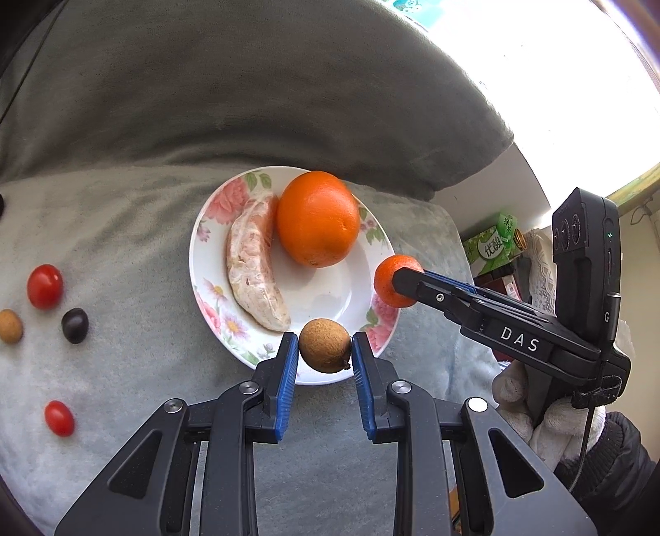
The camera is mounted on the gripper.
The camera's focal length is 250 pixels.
Would you say the brown longan at (324, 351) lies more than 7.9 cm from where the camera is? -> yes
Would you say the spot at (383, 385) lies more than 10 cm from where the camera is? -> no
Would you say the spot at (131, 273) lies more than 6 cm from where the camera is? -> yes
Would you say the spot at (252, 224) lies more than 10 cm from where the camera is? -> yes
Would you say the spot at (324, 227) lies more than 20 cm from where the camera is? -> no
